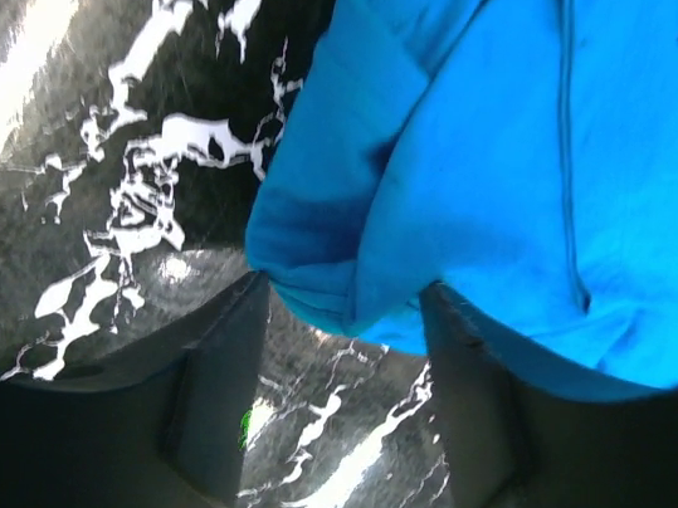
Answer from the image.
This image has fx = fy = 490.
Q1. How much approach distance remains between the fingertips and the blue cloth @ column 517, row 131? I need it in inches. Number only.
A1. 1.8

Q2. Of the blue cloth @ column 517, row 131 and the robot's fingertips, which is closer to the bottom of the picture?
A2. the robot's fingertips

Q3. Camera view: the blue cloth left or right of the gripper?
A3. right

